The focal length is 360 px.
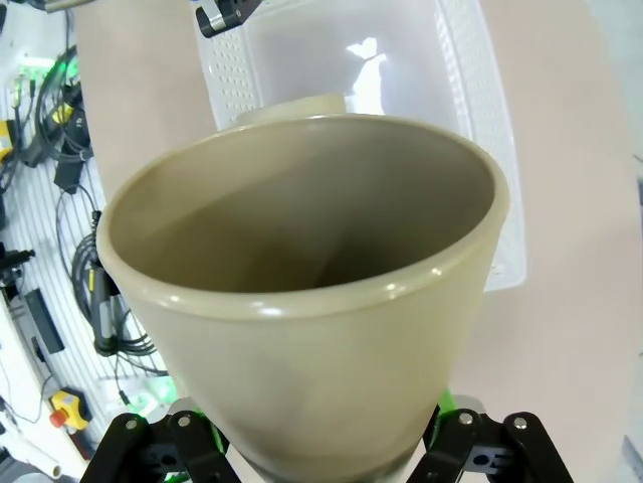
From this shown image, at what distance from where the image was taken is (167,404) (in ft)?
1.993

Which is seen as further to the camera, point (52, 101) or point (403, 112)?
point (52, 101)

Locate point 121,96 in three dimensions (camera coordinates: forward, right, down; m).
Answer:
(0.350, -0.232, -0.183)

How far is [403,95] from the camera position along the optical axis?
1.002ft

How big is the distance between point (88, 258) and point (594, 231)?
0.721 m

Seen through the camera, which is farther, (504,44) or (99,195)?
(99,195)

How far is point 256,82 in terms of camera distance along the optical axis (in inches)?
12.74

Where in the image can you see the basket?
[462,90]

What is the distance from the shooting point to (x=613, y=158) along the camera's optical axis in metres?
0.279

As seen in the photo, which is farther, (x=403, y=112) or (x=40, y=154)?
(x=40, y=154)

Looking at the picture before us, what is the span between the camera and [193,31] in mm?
320

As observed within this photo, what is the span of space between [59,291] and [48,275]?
0.146 feet

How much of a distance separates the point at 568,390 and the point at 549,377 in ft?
0.132

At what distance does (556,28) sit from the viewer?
258 millimetres

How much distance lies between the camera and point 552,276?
320 mm

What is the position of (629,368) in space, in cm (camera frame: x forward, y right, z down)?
(32.5, 38.5, 14.2)

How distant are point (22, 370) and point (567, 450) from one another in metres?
1.085

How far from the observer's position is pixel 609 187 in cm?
28.7
